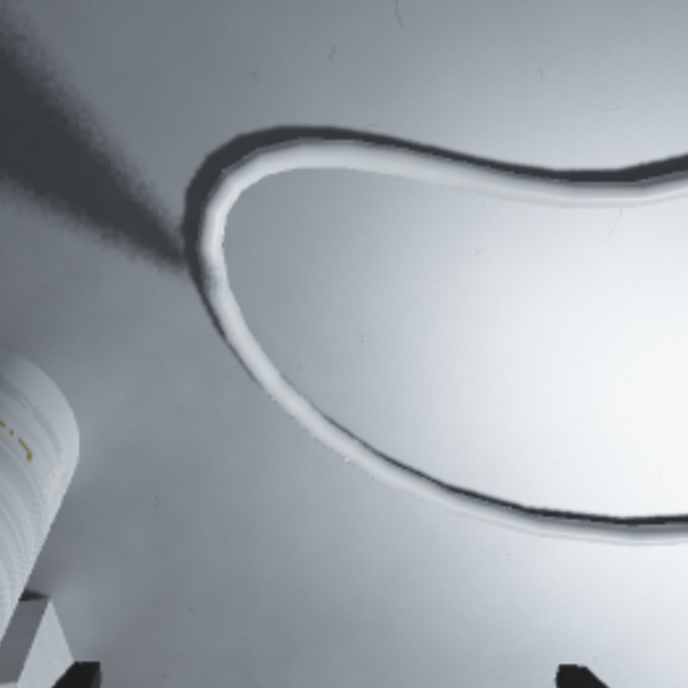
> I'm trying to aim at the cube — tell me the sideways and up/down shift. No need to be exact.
Left by 9 centimeters, then down by 6 centimeters
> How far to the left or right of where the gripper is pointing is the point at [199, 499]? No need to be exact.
Left by 3 centimeters
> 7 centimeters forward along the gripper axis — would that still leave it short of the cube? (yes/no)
No
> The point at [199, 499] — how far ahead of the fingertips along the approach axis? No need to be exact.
9 centimeters
